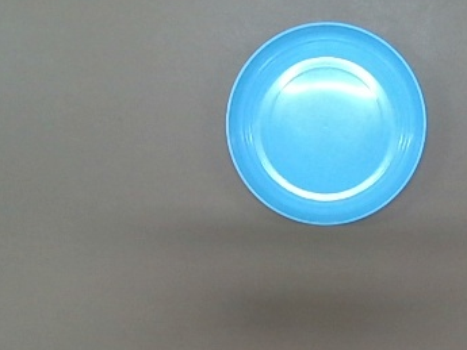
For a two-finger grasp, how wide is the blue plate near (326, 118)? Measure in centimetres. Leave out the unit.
19.9
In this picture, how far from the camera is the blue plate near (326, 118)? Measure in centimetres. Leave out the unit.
53.7
